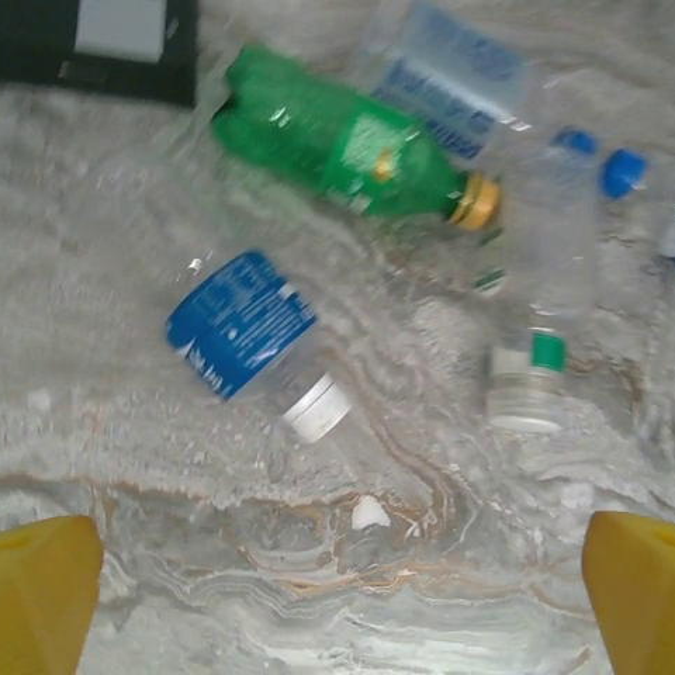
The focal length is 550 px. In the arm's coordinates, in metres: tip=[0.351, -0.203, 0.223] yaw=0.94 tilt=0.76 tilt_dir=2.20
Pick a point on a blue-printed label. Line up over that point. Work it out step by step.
Blue-printed label: pixel (245, 315)
Going straight down, the gripper lands at: (231, 509)
Gap right in the picture ≈ -0.003 m
Gap up in the picture ≈ 0.084 m
Picture right, in the arm's axes = (cos(yaw), sin(yaw)) = (cos(0.94), sin(0.94)) = (0.590, 0.808)
Picture up, in the arm's axes = (-sin(yaw), cos(yaw)) = (-0.808, 0.590)
Move = gap right × picture right + gap up × picture up = -0.003 × (0.590, 0.808) + 0.084 × (-0.808, 0.590) = (-0.070, 0.047) m
New position = tip + move = (0.351, -0.203) + (-0.070, 0.047) = (0.281, -0.156) m
Length of the move = √((-0.070)² + 0.047²) = 0.084 m
Lined up before moving (within 0.02 m)? 0.084 ≥ 0.02, so no
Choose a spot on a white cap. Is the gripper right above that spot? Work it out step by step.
White cap: pixel (317, 414)
Going straight down, the gripper lands at: (231, 509)
Gap right in the picture ≈ 0.033 m
Gap up in the picture ≈ 0.044 m
Picture right, in the arm's axes = (cos(yaw), sin(yaw)) = (cos(0.94), sin(0.94)) = (0.590, 0.808)
Picture up, in the arm's axes = (-sin(yaw), cos(yaw)) = (-0.808, 0.590)
Move = gap right × picture right + gap up × picture up = 0.033 × (0.590, 0.808) + 0.044 × (-0.808, 0.590) = (-0.016, 0.053) m
New position = tip + move = (0.351, -0.203) + (-0.016, 0.053) = (0.335, -0.150) m
Length of the move = √((-0.016)² + 0.053²) = 0.055 m
Lined up (within 0.02 m)? 0.055 ≥ 0.02, so no
